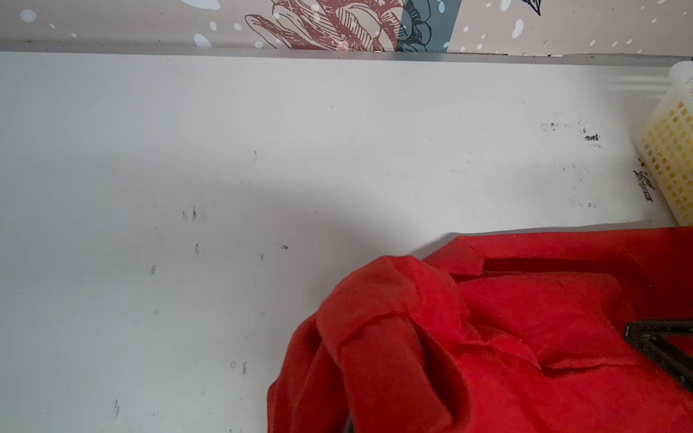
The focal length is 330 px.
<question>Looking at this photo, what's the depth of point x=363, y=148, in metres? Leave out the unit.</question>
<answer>0.408</answer>
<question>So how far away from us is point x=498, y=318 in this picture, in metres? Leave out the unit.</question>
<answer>0.297</answer>
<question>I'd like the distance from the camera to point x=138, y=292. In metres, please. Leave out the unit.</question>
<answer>0.322</answer>
